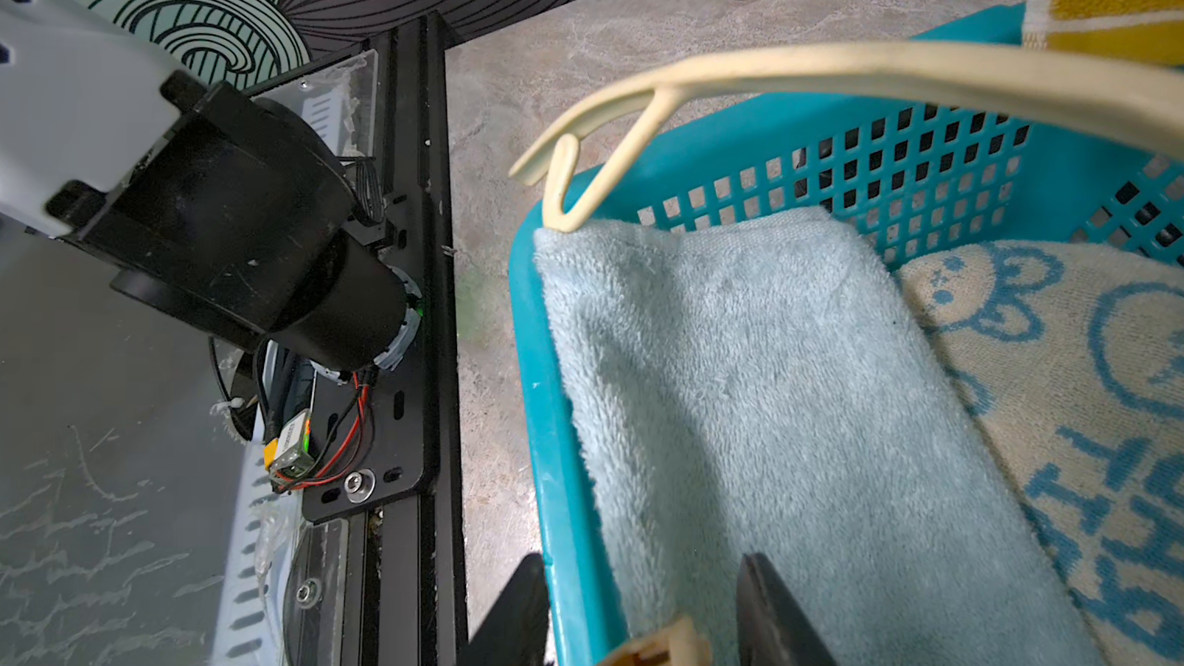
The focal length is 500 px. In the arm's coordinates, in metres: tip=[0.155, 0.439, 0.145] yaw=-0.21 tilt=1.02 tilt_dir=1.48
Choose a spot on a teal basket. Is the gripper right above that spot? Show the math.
Teal basket: pixel (938, 177)
Where the gripper would land: (665, 594)
Offset right in the image ~ 0.118 m
Offset up in the image ~ 0.151 m
Image right, in the arm's axes = (cos(yaw), sin(yaw)) = (cos(-0.21), sin(-0.21)) = (0.978, -0.208)
Image up, in the arm's axes = (-sin(yaw), cos(yaw)) = (0.208, 0.978)
Move = offset right * image right + offset up * image up = 0.118 * (0.978, -0.208) + 0.151 * (0.208, 0.978) = (0.147, 0.123) m
New position = tip + move = (0.155, 0.439) + (0.147, 0.123) = (0.302, 0.562) m
Length of the move = sqrt(0.147**2 + 0.123**2) = 0.192 m
Lined up (within 0.02 m)? 0.192 >= 0.02, so no
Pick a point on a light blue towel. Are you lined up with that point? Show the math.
Light blue towel: pixel (771, 420)
Where the gripper would land: (665, 594)
Offset right in the image ~ 0.033 m
Offset up in the image ~ 0.047 m
Image right, in the arm's axes = (cos(yaw), sin(yaw)) = (cos(-0.21), sin(-0.21)) = (0.978, -0.208)
Image up, in the arm's axes = (-sin(yaw), cos(yaw)) = (0.208, 0.978)
Move = offset right * image right + offset up * image up = 0.033 * (0.978, -0.208) + 0.047 * (0.208, 0.978) = (0.042, 0.039) m
New position = tip + move = (0.155, 0.439) + (0.042, 0.039) = (0.197, 0.478) m
Length of the move = sqrt(0.042**2 + 0.039**2) = 0.057 m
Lined up (within 0.02 m)? 0.057 >= 0.02, so no
